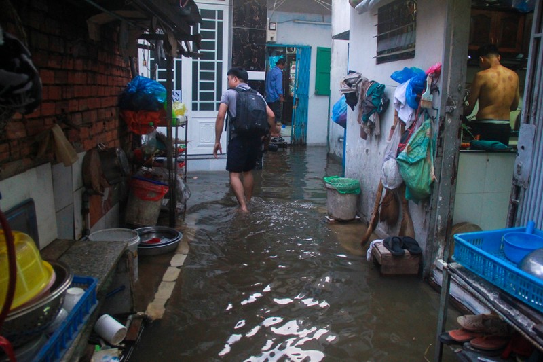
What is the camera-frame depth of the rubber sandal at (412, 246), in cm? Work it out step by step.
Opposite edges: (402, 246), (420, 246)
Actual size across the line of sight ≈ 19.6 cm
Apparent size = 420 - 402 = 18 px
Focal length ≈ 440 px
Depth = focal length * actual size / apparent size = 440 * 19.6 / 18 = 479.1 cm
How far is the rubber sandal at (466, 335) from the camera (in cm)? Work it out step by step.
Opposite edges: (448, 335), (481, 335)
Actual size across the line of sight ≈ 21.8 cm
Apparent size = 481 - 448 = 33 px
Depth = focal length * actual size / apparent size = 440 * 21.8 / 33 = 290.7 cm
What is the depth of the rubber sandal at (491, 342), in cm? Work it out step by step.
Opposite edges: (469, 341), (507, 343)
Actual size across the line of sight ≈ 25.0 cm
Apparent size = sqrt((507 - 469)^2 + (343 - 341)^2) = 38 px
Depth = focal length * actual size / apparent size = 440 * 25.0 / 38 = 289.5 cm
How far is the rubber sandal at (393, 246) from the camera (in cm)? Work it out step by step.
Opposite edges: (383, 244), (402, 244)
Actual size across the line of sight ≈ 20.9 cm
Apparent size = 402 - 383 = 19 px
Depth = focal length * actual size / apparent size = 440 * 20.9 / 19 = 484.0 cm
